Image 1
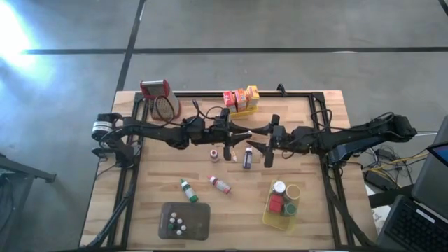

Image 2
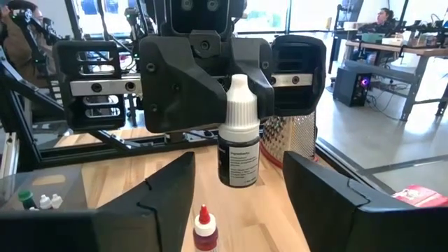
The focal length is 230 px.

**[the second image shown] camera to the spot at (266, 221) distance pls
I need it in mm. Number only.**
412

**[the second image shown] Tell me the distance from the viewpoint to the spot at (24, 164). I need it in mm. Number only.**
547

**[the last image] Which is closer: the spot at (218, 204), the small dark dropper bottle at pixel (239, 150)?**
small dark dropper bottle at pixel (239, 150)

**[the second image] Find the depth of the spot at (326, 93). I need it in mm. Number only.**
3779

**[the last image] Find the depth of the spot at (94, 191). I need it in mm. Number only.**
491

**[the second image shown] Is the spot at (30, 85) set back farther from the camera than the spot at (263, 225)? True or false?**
true

